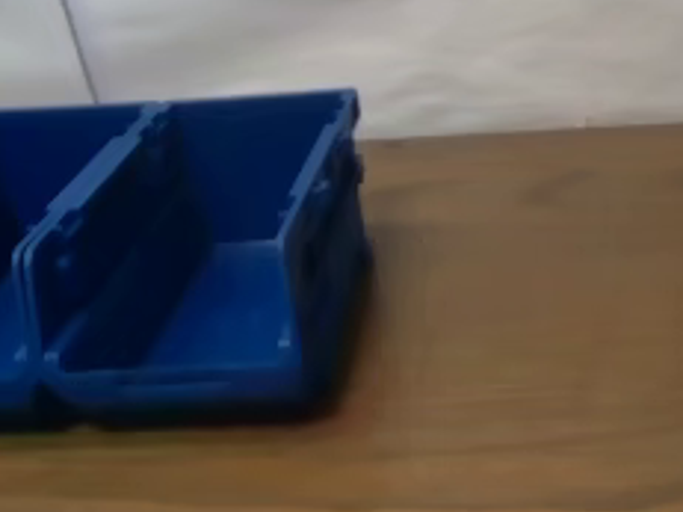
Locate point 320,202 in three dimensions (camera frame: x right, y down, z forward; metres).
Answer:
(-0.006, -0.022, 0.412)

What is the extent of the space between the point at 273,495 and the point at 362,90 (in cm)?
32.0

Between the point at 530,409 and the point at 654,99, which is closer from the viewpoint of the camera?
the point at 530,409

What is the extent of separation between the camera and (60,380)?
395 mm

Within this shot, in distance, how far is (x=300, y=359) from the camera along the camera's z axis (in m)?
0.378

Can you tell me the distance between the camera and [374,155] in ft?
2.015

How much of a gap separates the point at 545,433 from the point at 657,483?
50 millimetres

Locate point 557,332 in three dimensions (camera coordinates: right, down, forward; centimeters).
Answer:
(9.5, 3.4, 41.8)

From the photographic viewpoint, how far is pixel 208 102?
0.496 metres

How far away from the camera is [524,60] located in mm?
588

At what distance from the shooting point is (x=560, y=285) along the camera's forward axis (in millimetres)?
450

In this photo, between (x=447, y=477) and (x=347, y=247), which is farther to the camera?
(x=347, y=247)

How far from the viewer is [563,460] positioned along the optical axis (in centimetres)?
34.8

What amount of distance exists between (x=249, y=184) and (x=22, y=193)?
11.8 cm

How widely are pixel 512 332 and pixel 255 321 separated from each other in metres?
0.120

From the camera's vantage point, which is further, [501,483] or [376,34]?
[376,34]

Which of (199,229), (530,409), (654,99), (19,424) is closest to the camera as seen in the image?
(530,409)

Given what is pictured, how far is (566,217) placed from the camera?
507 millimetres

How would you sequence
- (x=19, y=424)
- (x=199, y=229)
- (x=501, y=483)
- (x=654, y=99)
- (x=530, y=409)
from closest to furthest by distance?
(x=501, y=483)
(x=530, y=409)
(x=19, y=424)
(x=199, y=229)
(x=654, y=99)

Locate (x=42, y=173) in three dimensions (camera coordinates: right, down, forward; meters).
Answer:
(-0.146, -0.042, 0.535)

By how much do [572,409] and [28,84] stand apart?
1.419ft

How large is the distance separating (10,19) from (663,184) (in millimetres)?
401

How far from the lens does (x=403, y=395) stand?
0.401m
